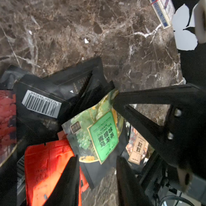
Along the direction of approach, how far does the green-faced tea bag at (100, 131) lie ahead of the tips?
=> Around 0.043 m to go.
